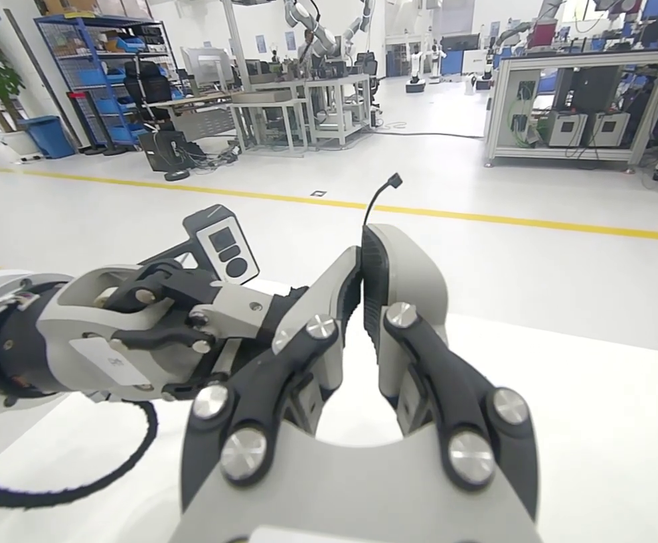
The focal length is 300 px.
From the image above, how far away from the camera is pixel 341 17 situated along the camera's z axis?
15.817 ft

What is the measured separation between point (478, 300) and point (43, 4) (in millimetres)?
5775

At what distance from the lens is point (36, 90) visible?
4049 millimetres

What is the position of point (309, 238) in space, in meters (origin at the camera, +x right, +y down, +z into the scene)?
(-0.119, -0.242, 2.066)

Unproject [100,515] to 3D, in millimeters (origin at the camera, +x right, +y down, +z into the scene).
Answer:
(-216, 231, 337)

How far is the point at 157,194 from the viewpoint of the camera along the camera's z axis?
120.76 inches

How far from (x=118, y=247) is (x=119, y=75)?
321.1cm

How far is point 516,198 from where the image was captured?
6.954 feet

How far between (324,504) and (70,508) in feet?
1.398

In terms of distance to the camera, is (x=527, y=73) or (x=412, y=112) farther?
(x=412, y=112)

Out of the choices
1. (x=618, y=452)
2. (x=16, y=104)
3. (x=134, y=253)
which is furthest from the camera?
(x=16, y=104)

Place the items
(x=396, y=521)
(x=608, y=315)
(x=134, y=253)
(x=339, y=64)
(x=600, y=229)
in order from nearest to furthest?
(x=396, y=521) → (x=608, y=315) → (x=600, y=229) → (x=134, y=253) → (x=339, y=64)

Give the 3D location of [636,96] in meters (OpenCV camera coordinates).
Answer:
(2.508, -1.430, 2.044)

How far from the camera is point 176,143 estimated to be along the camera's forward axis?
11.371 feet

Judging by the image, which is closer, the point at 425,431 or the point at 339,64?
the point at 425,431

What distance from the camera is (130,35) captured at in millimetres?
4131

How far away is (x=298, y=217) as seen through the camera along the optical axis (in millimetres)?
2316

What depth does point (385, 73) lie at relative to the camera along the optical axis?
5665 millimetres

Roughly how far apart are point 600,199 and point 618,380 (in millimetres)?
2365

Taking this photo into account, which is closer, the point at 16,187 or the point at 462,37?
the point at 16,187

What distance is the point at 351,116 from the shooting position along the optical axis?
379.9cm

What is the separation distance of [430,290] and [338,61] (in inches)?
168.84

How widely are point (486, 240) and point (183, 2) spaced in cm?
599.4
